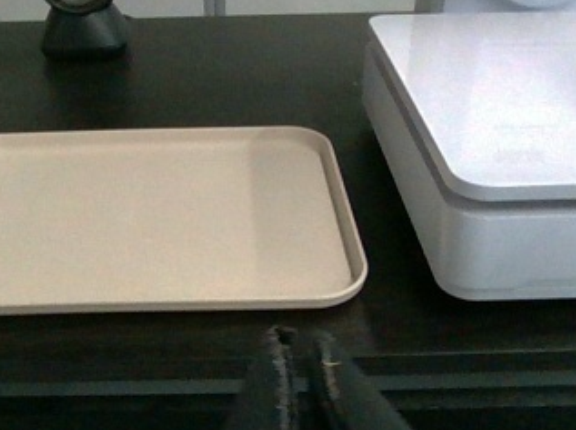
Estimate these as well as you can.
A straight line from the surface at (75, 343) to the surface at (567, 385) would be 27.5 cm long.
For the surface at (129, 360) versus the surface at (400, 254), the deeper object is the surface at (400, 254).
The depth of the surface at (567, 385) is 42.1 cm.
The camera depth at the surface at (75, 343) is 40.9 cm.
